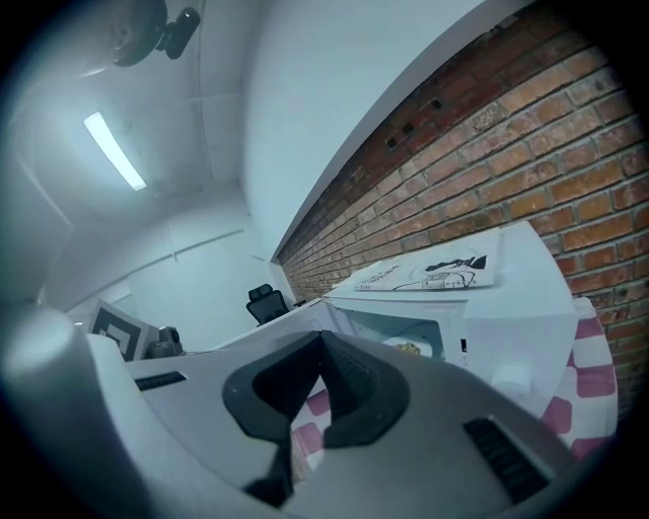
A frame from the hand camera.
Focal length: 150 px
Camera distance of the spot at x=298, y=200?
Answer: 33.0 in, roughly.
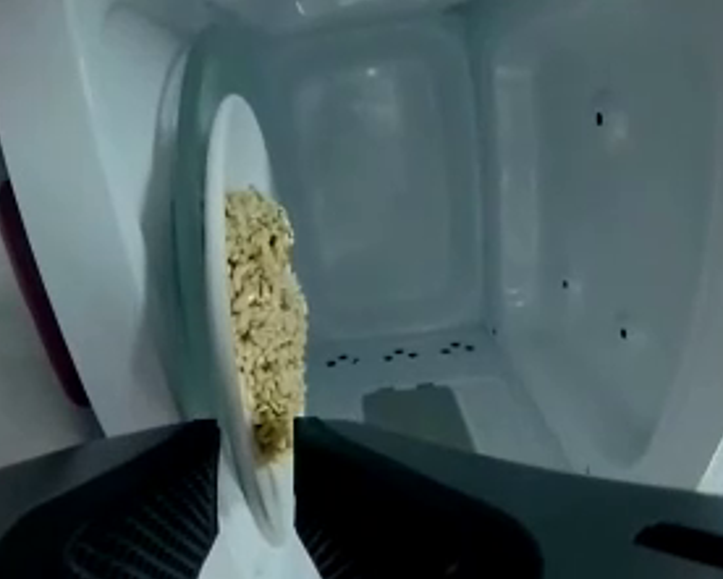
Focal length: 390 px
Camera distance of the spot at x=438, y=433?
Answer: 10.9 in, roughly.
